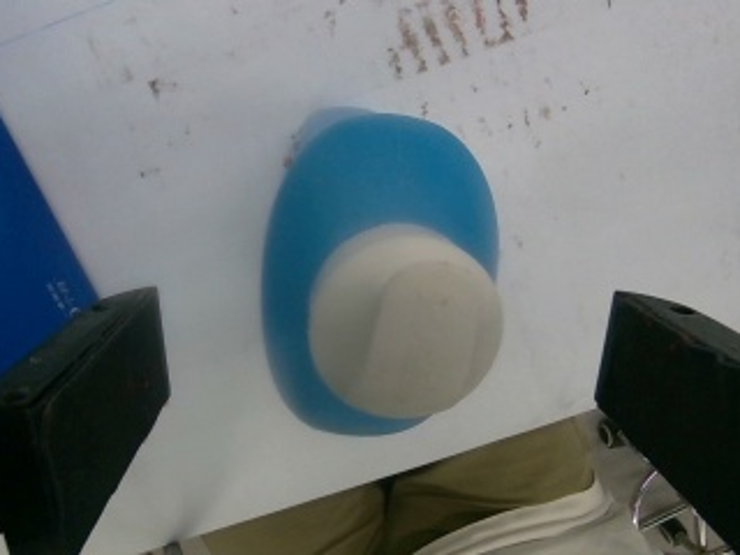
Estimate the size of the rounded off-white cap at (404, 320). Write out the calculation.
Physical size ≈ 3.3 cm
Endpoints: (404, 225), (404, 417)
Apparent size = 417 - 225 = 192 px
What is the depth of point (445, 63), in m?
0.253
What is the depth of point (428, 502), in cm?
48.9
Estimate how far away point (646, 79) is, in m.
0.264
